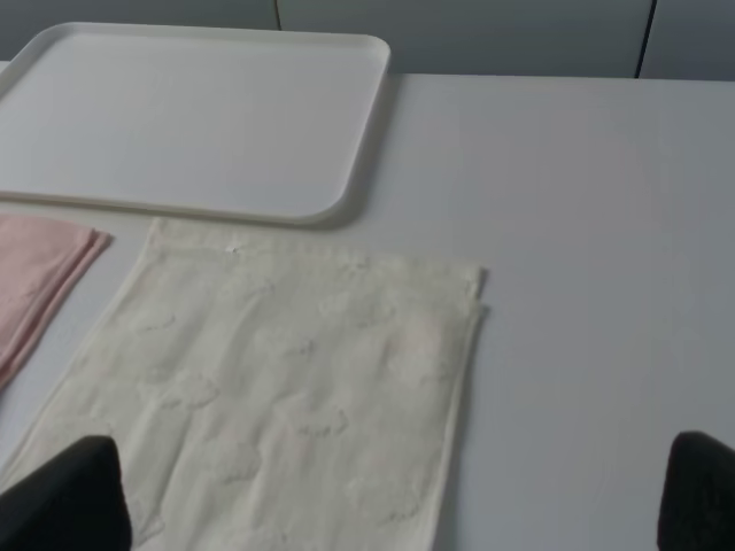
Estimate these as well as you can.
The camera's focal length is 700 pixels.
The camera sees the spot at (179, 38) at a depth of 66.2 cm.
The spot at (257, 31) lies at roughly 65.0 cm from the camera.
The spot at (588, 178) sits 52.0 cm from the camera.
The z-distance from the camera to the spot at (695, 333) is 43.1 cm.
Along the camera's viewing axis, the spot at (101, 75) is 63.3 cm out.
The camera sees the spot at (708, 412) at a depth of 39.7 cm.
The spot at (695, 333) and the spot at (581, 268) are 7.9 cm apart.
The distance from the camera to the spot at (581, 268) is 46.7 cm.
